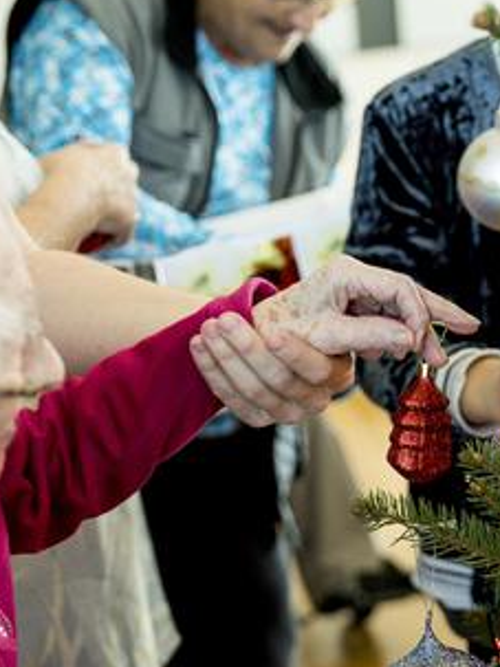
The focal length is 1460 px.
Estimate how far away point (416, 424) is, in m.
1.090
